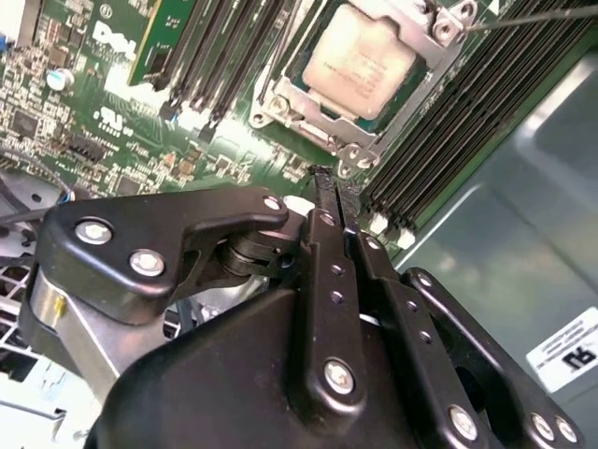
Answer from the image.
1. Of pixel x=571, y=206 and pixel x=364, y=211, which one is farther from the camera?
pixel x=364, y=211
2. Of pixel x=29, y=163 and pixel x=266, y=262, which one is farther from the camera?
pixel x=29, y=163
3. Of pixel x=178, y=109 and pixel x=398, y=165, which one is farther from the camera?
pixel x=398, y=165
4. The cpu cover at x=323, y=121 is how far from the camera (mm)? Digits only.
187
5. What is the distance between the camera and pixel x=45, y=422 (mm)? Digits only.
193
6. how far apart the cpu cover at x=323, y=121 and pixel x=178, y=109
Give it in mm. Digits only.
70
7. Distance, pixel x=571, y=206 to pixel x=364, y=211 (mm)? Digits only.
94
